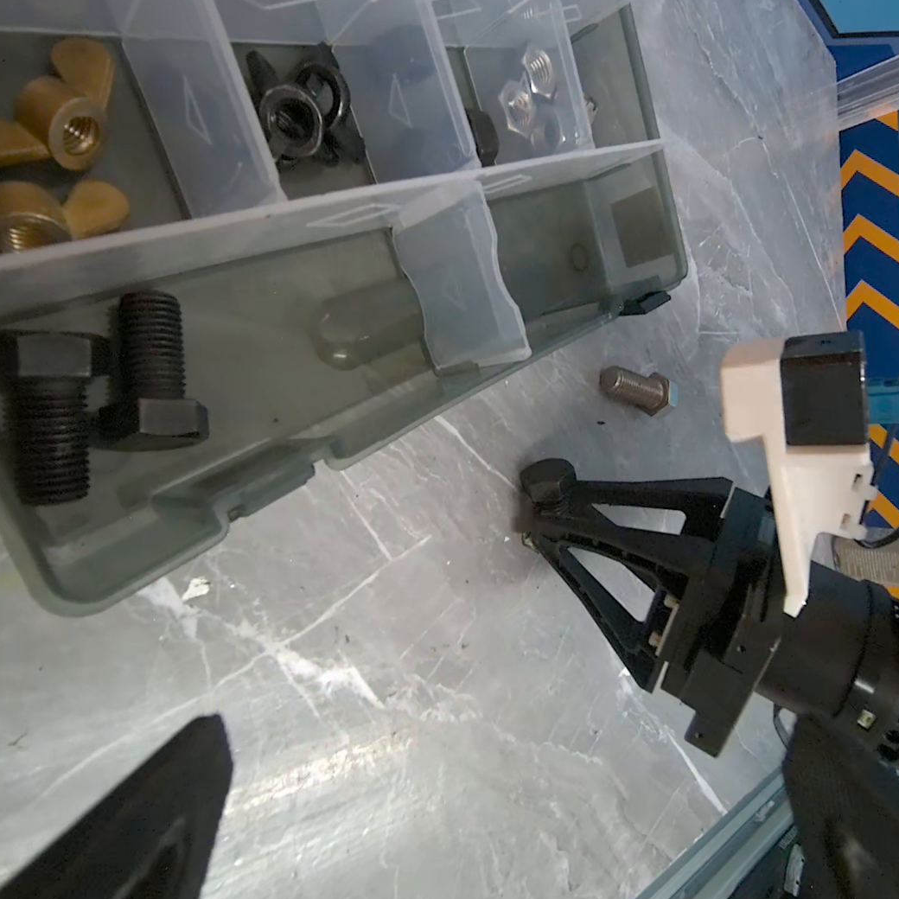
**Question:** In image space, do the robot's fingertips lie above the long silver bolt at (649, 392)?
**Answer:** No.

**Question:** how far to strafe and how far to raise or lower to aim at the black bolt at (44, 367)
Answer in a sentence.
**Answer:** Lining the jaws up with the black bolt at (44, 367) requires a translation of 10.9 cm left and 3.6 cm up.

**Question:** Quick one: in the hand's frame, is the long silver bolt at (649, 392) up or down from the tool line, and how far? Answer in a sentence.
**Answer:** In the gripper's frame, the vertical correction needed to align with the long silver bolt at (649, 392) is 5.5 cm down.

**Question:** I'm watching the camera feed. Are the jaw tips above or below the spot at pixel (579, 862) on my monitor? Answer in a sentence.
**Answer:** The jaw tips appear above the spot at pixel (579, 862) in the picture.

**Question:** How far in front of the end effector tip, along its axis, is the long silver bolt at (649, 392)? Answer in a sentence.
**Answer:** Projected onto the approach axis, the distance from the fingertips to the long silver bolt at (649, 392) comes to 25.1 cm.

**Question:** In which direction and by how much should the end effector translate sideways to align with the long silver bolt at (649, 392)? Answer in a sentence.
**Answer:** The horizontal offset in the image from the tool tip to the long silver bolt at (649, 392) is 8.6 cm right.

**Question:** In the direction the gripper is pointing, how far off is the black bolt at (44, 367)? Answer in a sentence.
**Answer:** The along-axis distance from the fingertips to the black bolt at (44, 367) works out to 6.8 cm.

